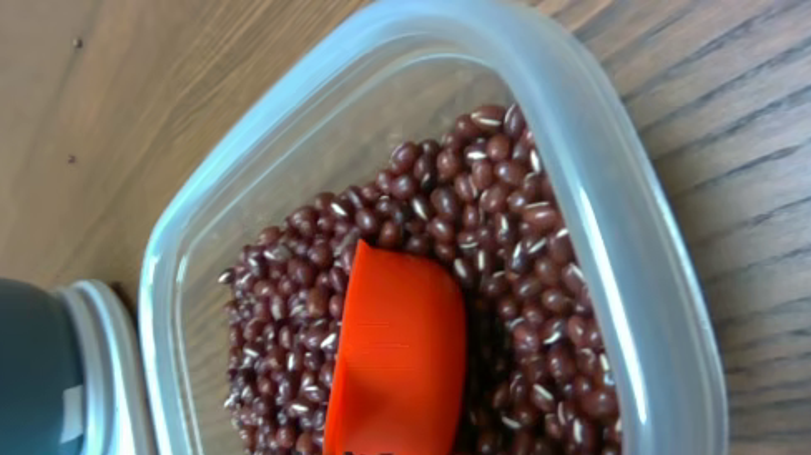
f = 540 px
Operator: what is distance of the scoop to the camera
Answer in a sentence.
Robot: It's 122 mm away.
Operator: wondering how long the scoop is
Answer in a sentence.
Robot: It's 47 mm long.
